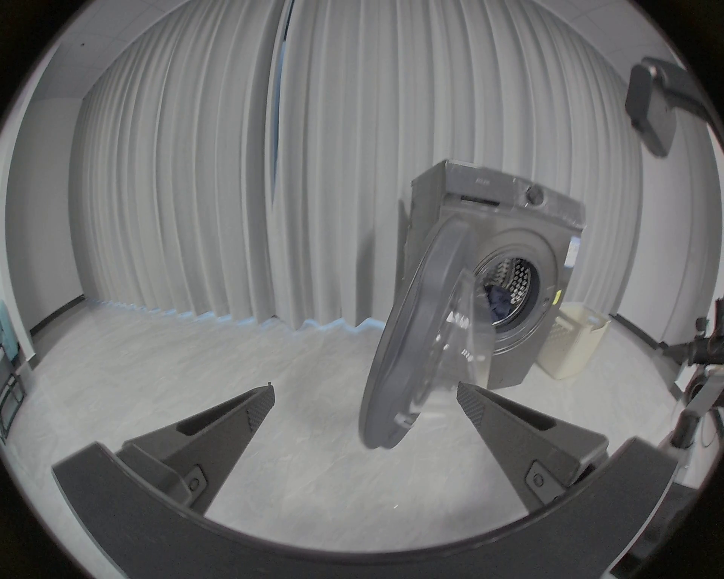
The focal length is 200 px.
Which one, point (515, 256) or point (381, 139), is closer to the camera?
point (515, 256)

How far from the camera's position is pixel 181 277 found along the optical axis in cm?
107.3

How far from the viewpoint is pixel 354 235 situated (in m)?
0.972

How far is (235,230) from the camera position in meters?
0.975

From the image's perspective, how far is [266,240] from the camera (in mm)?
1058

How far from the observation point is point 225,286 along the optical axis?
1.077 meters

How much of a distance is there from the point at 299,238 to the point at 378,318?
26.86 inches

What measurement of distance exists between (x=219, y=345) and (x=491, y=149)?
1.884 meters

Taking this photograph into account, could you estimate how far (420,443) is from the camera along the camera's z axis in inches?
21.65

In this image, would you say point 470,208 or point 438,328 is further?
point 470,208

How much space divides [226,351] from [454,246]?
1.180 meters

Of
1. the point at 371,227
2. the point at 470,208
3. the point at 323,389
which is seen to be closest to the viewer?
the point at 470,208

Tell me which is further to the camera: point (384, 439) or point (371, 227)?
point (371, 227)

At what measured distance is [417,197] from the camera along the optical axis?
68.8cm

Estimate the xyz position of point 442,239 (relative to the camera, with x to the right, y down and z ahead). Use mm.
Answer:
(94, -57, 214)

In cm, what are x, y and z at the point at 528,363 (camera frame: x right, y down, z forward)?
(74.4, 33.4, 66.9)

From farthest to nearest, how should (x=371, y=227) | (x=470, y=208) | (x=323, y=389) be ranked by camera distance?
(x=371, y=227) > (x=323, y=389) > (x=470, y=208)

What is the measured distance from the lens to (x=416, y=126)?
2.590 ft

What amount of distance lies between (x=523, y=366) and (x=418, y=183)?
0.899 meters

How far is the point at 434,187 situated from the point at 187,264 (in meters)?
1.479

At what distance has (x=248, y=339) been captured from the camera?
1.050 meters

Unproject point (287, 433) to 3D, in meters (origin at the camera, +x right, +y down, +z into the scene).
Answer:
(-0.260, 0.515, 0.571)

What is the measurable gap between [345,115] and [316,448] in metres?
1.406
